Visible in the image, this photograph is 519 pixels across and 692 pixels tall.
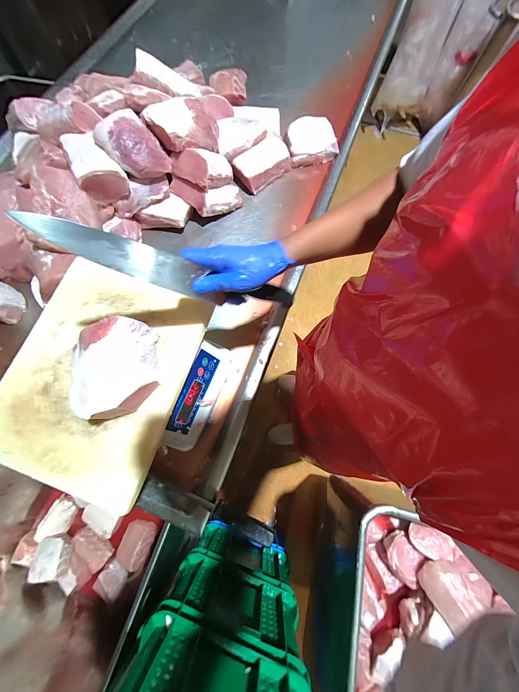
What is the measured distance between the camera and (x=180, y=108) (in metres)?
0.621

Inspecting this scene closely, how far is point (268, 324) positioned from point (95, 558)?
1.214m

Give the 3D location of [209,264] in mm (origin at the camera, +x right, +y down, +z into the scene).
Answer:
(-68, -110, 339)

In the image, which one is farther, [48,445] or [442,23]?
[442,23]

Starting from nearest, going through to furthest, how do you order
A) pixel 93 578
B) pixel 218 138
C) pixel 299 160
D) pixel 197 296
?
1. pixel 197 296
2. pixel 218 138
3. pixel 299 160
4. pixel 93 578

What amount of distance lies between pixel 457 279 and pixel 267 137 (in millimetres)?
854

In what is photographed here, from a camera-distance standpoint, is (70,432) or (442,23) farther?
(442,23)

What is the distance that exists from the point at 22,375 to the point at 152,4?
1.984 m

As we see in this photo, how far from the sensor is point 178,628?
0.513 meters

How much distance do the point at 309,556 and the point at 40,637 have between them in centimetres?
102.8

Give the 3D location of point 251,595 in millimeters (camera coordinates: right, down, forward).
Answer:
(-23, 699, 699)

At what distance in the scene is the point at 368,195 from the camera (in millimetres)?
346

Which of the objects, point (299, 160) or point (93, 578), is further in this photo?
point (93, 578)

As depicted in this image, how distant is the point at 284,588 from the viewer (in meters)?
0.750

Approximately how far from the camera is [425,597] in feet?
2.067

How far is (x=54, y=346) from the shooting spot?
45.3cm

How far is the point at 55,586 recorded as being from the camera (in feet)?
3.254

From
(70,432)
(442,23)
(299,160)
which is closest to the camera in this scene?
(70,432)

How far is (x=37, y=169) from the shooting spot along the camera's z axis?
0.562 meters

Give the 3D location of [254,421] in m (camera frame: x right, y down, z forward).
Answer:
(-0.027, 0.409, 1.357)

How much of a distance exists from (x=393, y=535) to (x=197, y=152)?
3.782ft

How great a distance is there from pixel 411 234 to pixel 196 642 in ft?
2.548

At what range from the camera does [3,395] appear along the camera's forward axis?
0.427m
